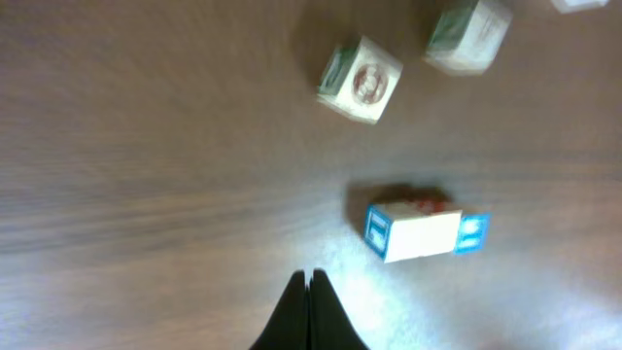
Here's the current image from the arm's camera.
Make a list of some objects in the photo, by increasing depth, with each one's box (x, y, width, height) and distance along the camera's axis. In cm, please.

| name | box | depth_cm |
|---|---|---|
| green and white block | [318, 37, 84, 86] | 17.9 |
| green and white block | [426, 0, 86, 75] | 19.8 |

